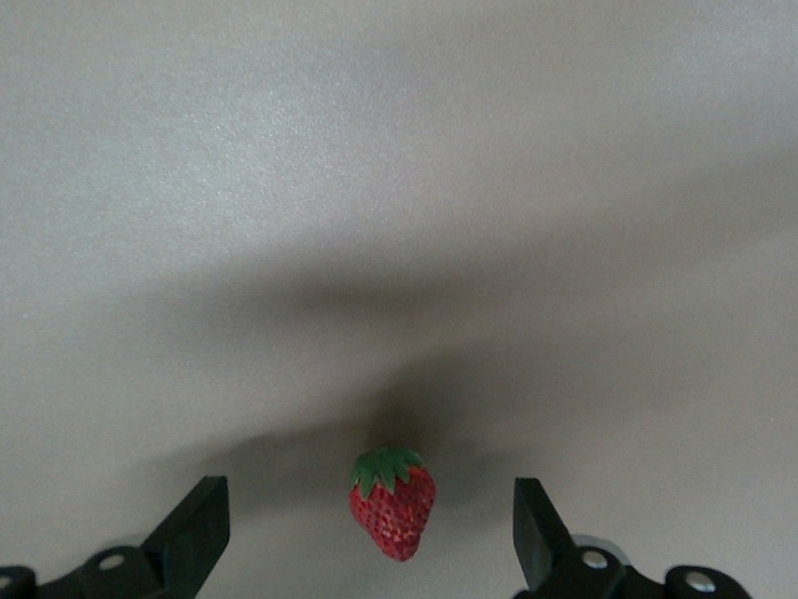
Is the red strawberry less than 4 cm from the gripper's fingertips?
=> yep
